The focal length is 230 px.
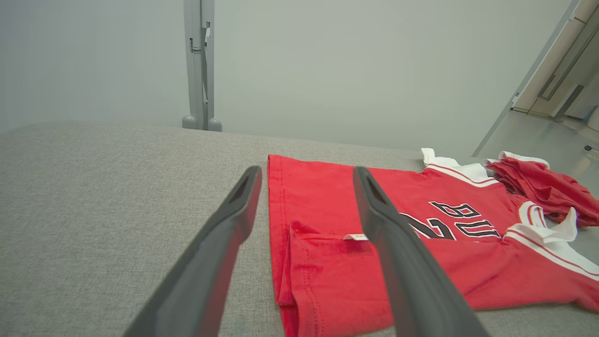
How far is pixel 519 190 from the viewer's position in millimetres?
372

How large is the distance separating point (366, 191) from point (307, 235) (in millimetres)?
142

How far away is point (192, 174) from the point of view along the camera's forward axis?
0.888 feet

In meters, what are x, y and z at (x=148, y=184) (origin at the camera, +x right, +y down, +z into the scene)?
(-0.164, 0.027, 0.245)

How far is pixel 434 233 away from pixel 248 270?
0.678 ft

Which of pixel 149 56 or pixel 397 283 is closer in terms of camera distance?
pixel 397 283

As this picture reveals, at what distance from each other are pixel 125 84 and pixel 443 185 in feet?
2.38

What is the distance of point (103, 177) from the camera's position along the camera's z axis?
24.2cm

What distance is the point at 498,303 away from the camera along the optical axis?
0.20m

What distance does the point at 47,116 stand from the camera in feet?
1.85

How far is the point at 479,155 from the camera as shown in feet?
2.71

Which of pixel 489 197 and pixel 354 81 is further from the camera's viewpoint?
pixel 354 81

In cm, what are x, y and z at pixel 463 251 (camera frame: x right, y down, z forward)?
(16.8, 9.3, 22.5)

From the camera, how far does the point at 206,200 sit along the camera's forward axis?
9.43 inches

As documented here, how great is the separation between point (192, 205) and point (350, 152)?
272 mm

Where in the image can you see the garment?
[437,262]

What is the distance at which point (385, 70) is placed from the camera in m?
0.63

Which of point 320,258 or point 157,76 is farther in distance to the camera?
point 157,76
